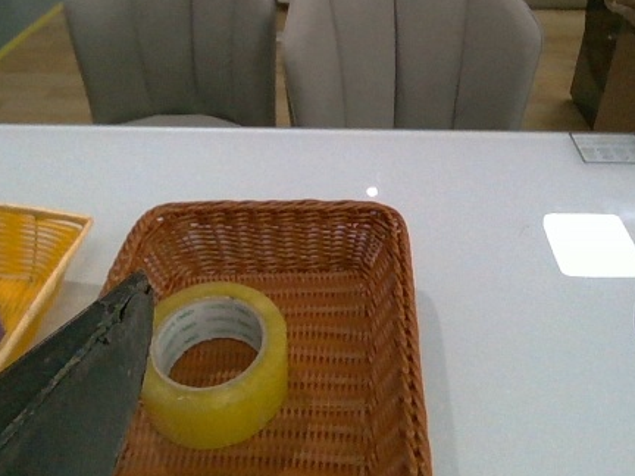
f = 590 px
(1) For the hand to aim right at the brown basket @ [406, 391], up or down according to its camera?
Solution: down
(2) What's the horizontal offset of the tape @ [215, 366] from the tool tip in this view? A rough figure will do.
Solution: 11 cm to the left
(3) How big is the sideways gap from the hand to the brown basket @ [406, 391], and which way? A rough figure will do.
Solution: 3 cm to the right
